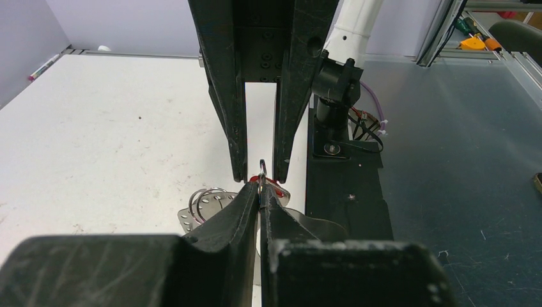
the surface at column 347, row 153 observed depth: 518mm
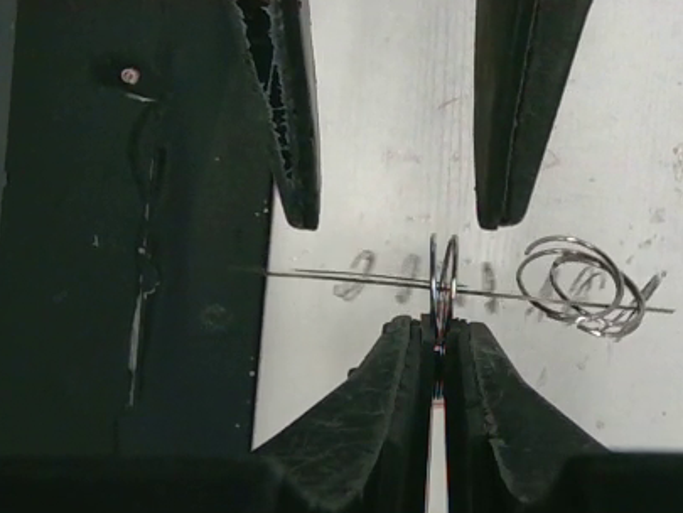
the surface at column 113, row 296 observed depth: 399mm
